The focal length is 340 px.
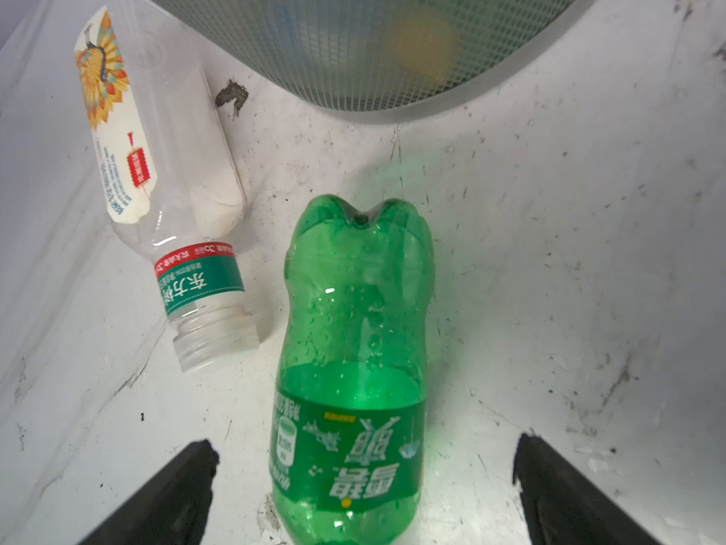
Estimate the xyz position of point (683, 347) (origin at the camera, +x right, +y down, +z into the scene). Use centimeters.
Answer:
(11.1, 2.4, 11.8)

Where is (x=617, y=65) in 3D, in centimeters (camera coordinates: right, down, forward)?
(9.9, -7.5, 13.0)

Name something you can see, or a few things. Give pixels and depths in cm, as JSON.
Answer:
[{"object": "bin", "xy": [353, 38], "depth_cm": 11.0}, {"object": "green bottle", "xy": [353, 336], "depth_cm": 11.5}, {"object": "sunflower label", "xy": [115, 129], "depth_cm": 17.5}]

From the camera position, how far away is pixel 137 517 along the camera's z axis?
69 mm

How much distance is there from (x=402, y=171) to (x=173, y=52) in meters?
0.157

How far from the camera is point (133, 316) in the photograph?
0.269m

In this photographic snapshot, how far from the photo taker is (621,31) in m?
0.130

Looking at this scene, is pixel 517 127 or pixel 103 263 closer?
pixel 517 127

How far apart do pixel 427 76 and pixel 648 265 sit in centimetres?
10.6

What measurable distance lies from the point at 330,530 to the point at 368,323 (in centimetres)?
6.3

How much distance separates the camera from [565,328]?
0.134 metres

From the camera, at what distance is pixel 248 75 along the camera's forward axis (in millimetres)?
225

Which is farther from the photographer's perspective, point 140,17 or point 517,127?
point 140,17

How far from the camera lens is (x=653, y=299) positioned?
0.400 ft

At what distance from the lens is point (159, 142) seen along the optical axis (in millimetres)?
170

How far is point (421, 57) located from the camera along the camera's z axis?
12.3cm

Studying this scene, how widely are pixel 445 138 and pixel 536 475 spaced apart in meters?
0.130

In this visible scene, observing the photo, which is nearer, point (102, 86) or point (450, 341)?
point (450, 341)
